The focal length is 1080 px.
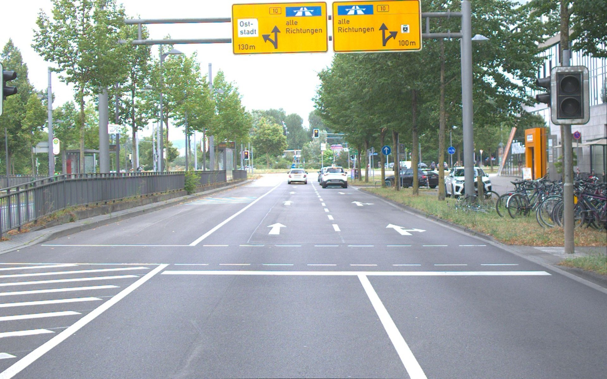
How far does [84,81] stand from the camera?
32138 millimetres

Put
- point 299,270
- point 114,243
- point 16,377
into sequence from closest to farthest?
point 16,377
point 299,270
point 114,243

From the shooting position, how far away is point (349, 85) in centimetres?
5143

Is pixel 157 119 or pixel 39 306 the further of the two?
pixel 157 119

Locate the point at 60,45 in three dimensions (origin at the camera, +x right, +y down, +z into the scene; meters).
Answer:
(-7.18, -4.16, 32.24)

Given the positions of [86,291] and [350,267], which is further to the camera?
[350,267]

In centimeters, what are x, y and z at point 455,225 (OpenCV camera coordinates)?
(396, 103, 2780)

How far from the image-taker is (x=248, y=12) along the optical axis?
36.4m

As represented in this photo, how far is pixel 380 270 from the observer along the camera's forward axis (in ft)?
52.1

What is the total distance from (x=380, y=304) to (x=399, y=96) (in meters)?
40.2

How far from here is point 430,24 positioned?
36.4m

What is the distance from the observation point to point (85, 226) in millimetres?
24716

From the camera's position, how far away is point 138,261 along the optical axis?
17349mm

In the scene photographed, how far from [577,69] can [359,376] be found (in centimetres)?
1167

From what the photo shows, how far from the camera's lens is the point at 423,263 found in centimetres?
1712

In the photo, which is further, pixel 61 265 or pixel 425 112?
pixel 425 112

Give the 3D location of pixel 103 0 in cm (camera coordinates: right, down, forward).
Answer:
(-586, -545, 3205)

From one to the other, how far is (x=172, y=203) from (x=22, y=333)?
3035 cm

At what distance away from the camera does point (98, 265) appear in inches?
651

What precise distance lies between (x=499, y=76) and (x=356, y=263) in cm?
2637

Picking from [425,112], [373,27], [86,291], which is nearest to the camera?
[86,291]

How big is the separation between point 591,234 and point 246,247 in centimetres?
683

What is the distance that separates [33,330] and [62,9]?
76.7ft
